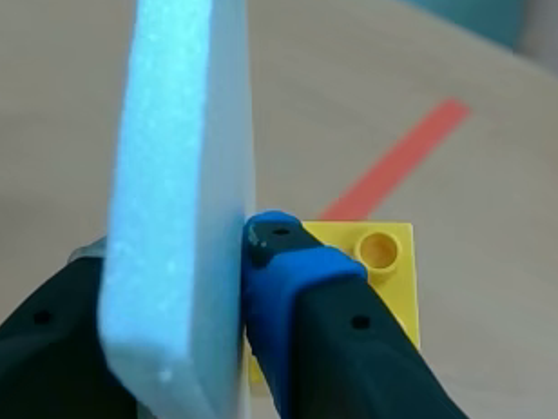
From where the camera stands, is the spot at pixel (x=104, y=40) or the spot at pixel (x=40, y=360) closer? Tell me briefly. the spot at pixel (x=40, y=360)
please estimate depth for the card at pixel (x=182, y=100)
(Unit: millimetres) Answer in a sentence. It's roughly 73 mm from the lens.
how about the spot at pixel (x=403, y=390), is it farther than 200 mm from the camera
(Y/N) N.
Give me the direct distance from the spot at pixel (x=33, y=26) to the card at pixel (x=182, y=100). (Unit: millimetres) Tell me briefly. 484 mm
Find the distance between the spot at pixel (x=84, y=383) and the spot at pixel (x=104, y=40). (Unit: millimetres) Tell me briefly. Roughly 454 mm.
Distance from camera to the spot at pixel (x=33, y=26) minus distance to the spot at pixel (x=84, y=383): what is it (millimetres)? Tell me briefly. Looks like 419 mm.
What's the z-distance of the spot at pixel (x=540, y=343) from the camera (millimetres)? Answer in a sentence. The camera is 374 mm from the spot at pixel (x=540, y=343).
